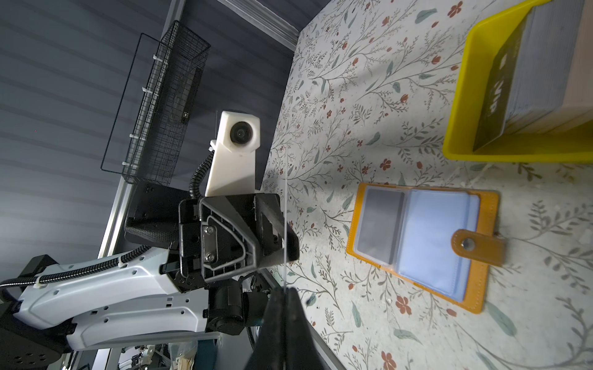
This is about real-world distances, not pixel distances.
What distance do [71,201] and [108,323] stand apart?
372mm

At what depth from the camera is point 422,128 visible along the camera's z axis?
0.883ft

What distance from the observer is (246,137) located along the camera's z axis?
0.190 meters

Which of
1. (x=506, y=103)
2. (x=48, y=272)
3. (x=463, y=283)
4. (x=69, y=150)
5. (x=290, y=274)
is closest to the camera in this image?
(x=506, y=103)

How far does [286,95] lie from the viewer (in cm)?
69.6

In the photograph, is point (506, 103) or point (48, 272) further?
point (48, 272)

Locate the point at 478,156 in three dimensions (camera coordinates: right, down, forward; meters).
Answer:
(0.164, -0.019, 0.177)

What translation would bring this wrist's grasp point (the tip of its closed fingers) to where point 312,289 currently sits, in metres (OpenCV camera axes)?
(0.048, 0.133, 0.279)

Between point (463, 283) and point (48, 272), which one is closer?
point (463, 283)

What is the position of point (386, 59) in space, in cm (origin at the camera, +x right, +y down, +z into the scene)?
(16.8, -19.1, 34.8)

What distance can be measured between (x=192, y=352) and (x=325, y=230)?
585 mm

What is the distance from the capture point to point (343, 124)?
407mm

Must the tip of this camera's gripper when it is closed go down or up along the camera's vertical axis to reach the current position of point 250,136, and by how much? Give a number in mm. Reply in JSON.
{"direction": "up", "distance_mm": 89}

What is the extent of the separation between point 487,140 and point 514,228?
74 mm

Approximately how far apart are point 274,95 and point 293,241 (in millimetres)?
717

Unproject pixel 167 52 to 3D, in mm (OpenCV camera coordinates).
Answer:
(-332, -338, 580)

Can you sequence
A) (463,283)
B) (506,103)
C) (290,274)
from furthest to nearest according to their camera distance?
(290,274), (463,283), (506,103)

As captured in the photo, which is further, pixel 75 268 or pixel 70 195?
pixel 70 195

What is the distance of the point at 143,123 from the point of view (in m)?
0.576

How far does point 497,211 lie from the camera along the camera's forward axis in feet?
0.619

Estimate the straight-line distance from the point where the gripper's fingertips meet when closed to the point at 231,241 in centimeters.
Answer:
9.4

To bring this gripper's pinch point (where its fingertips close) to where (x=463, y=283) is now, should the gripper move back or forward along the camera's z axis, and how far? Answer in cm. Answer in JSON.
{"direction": "forward", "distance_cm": 9.7}

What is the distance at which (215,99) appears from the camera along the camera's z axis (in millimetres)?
676

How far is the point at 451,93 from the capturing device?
24.7cm

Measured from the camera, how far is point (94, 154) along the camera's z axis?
1.766ft

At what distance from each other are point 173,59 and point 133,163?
29.9 centimetres

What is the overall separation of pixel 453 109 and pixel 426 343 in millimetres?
223
